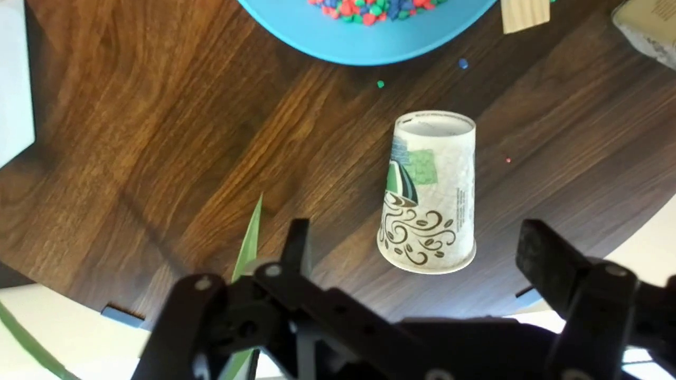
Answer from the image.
Where would the paper coffee cup be in the camera's coordinate system (x right, y down, z forward)? Give x, y, z in inches.
(2.7, 0.0, 11.5)
